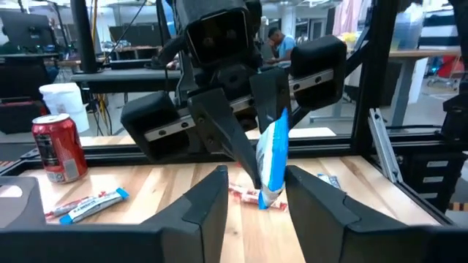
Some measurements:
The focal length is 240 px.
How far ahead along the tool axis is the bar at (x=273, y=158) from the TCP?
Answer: 0.018 m
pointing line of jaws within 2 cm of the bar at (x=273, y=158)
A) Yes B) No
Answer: A
